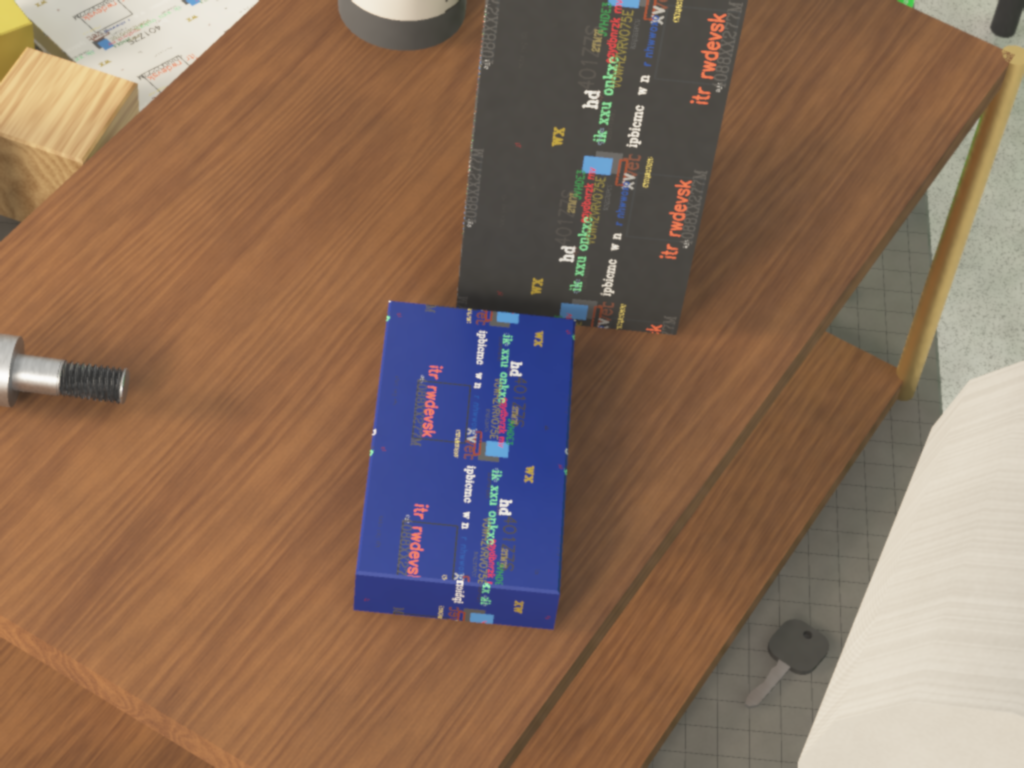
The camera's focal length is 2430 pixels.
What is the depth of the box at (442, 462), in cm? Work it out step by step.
True size ≈ 6.1 cm
Edge pixels: (370, 455), (566, 474)
Size in the image = √((566 - 370)² + (474 - 455)²) = 197 px
Distance from the camera = focal length · true size / size in the image = 2430 · 6.1 / 197 = 75.2 cm
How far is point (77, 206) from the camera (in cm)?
83.4
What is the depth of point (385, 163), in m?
0.859
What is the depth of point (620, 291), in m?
0.804
